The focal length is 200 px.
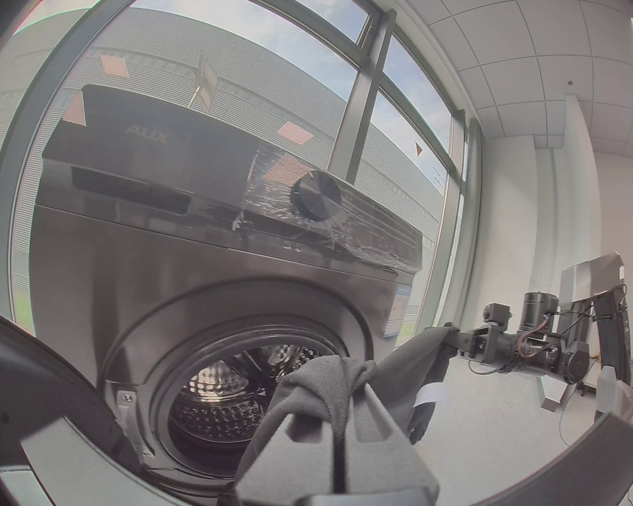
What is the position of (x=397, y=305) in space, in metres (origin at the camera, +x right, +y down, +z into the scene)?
(0.163, 0.105, 0.371)

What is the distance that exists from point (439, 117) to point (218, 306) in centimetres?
251.9

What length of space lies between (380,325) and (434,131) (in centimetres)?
210.6

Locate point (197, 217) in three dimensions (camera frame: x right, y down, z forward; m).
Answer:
(-0.111, -0.034, 0.167)

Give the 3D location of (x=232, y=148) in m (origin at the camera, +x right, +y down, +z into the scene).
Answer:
(-0.085, -0.104, 0.178)

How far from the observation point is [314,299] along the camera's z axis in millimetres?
262

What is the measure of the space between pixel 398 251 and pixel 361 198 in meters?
0.12

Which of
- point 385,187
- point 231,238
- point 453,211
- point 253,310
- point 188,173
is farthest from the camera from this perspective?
point 453,211

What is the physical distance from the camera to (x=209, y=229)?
0.17 metres

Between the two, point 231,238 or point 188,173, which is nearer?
point 188,173

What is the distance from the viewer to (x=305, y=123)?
0.94m

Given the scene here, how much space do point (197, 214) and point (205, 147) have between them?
2.52 inches

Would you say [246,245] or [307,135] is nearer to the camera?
[246,245]

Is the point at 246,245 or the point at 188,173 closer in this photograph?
the point at 188,173

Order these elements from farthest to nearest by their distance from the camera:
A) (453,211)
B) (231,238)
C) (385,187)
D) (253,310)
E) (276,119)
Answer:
(453,211) → (385,187) → (276,119) → (253,310) → (231,238)

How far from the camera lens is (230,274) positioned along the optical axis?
0.19m

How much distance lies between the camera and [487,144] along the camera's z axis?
6.161 ft

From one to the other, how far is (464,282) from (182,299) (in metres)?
2.33

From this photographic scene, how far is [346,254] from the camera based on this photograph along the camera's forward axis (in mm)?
271

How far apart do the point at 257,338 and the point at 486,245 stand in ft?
8.30

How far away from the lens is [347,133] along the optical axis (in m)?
0.98

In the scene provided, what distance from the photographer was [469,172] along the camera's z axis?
1.87 metres

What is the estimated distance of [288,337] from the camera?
0.24 meters
